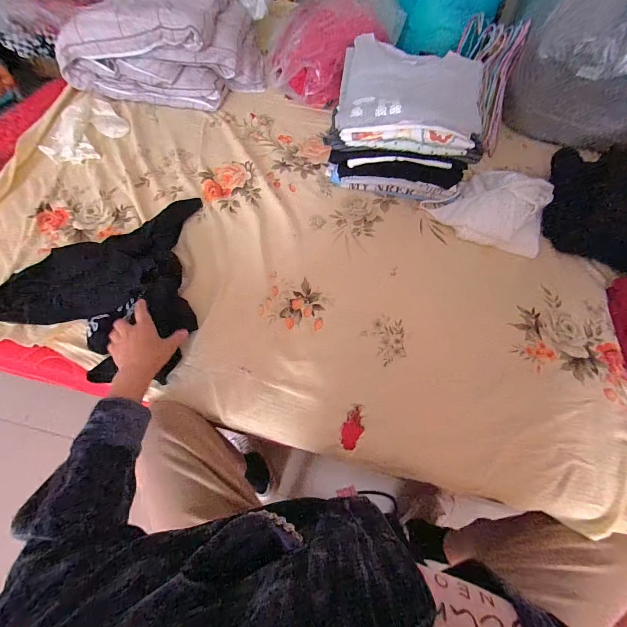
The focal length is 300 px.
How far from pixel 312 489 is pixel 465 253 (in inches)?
28.86

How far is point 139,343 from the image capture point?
437 mm

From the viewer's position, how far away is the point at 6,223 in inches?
26.66

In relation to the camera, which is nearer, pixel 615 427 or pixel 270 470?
pixel 615 427

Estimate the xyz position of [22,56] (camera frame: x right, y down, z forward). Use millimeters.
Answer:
(-1555, -1375, 1588)

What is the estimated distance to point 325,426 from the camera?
1.614 ft

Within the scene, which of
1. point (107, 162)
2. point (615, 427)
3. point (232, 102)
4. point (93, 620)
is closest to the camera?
point (93, 620)

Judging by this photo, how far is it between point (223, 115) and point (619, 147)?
99.8 cm

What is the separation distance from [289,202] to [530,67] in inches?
26.45

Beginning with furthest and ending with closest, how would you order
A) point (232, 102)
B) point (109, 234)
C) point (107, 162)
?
point (232, 102), point (107, 162), point (109, 234)

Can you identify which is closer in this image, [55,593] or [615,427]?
[55,593]

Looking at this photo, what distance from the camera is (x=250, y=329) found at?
0.560 m

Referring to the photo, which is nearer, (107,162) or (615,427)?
(615,427)

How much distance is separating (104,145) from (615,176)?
4.064ft

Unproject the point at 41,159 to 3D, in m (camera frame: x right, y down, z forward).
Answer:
(-0.717, -0.406, 0.782)

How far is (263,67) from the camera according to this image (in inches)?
41.30

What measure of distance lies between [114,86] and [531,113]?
3.969 ft

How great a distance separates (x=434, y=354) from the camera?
0.562 metres

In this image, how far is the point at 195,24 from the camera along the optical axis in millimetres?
823

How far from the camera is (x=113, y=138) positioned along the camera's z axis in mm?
838

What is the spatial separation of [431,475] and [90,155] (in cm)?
109.1

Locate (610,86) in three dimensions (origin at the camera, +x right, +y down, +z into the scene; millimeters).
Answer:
(624, -476, 623)

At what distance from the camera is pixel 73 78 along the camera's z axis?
3.062ft
